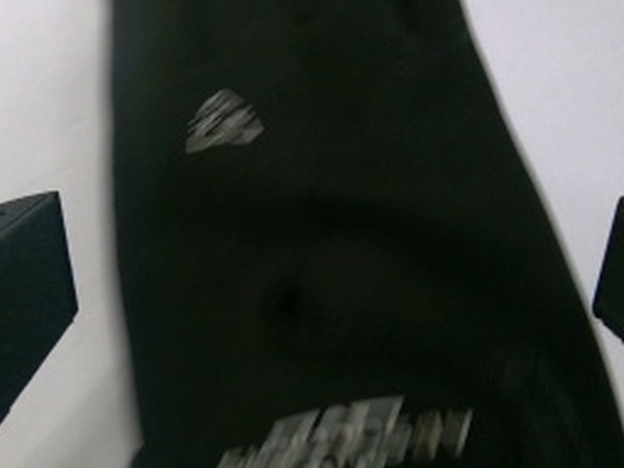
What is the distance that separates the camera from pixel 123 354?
13.3cm

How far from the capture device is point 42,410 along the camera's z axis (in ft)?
0.414

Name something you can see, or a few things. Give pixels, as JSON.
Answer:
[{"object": "black glove", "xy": [297, 79]}]

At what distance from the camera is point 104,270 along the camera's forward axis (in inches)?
5.53

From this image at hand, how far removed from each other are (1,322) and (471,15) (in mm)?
182

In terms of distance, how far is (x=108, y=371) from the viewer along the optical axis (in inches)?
5.18

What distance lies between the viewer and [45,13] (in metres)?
0.168

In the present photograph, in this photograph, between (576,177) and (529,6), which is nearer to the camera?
(576,177)

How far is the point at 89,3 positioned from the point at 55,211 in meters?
0.131

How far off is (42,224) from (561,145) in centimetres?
16.1

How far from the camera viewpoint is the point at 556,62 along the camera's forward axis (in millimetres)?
187

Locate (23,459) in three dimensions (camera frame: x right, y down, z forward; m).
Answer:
(-0.067, 0.052, 0.122)

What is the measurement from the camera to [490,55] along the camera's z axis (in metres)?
0.184

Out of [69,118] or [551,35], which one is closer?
[69,118]

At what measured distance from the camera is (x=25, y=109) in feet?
0.508

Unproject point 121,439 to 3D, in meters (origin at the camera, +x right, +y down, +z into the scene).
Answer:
(-0.046, 0.049, 0.126)

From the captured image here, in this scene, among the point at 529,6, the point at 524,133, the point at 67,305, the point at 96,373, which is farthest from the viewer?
the point at 529,6
